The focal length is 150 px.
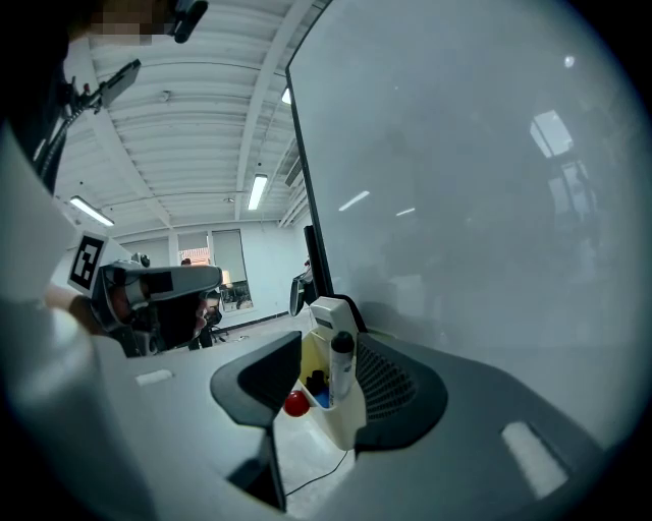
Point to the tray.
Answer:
(354, 428)

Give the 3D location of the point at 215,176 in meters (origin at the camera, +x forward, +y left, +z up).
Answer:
(2.059, 1.880, 1.360)

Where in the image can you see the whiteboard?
(469, 205)

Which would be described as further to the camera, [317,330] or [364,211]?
[317,330]

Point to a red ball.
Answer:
[296, 404]

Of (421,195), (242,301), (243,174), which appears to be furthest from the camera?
(242,301)

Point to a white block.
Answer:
[328,314]

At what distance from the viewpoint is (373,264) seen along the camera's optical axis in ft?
0.58

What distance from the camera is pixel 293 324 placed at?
3290mm

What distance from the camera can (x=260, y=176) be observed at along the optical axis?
2.09 m

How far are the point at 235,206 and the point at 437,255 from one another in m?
3.64

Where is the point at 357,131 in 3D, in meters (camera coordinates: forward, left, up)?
(0.160, -0.037, 0.159)

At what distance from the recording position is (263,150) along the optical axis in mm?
1860

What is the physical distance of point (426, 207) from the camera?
0.12 meters

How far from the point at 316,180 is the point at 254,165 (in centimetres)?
257.5

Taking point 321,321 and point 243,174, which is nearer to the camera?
point 321,321

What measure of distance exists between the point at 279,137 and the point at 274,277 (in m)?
3.37

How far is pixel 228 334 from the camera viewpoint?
3111mm

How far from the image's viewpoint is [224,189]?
97.31 inches

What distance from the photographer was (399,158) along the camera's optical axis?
12.7 cm

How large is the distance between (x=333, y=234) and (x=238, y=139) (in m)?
2.34
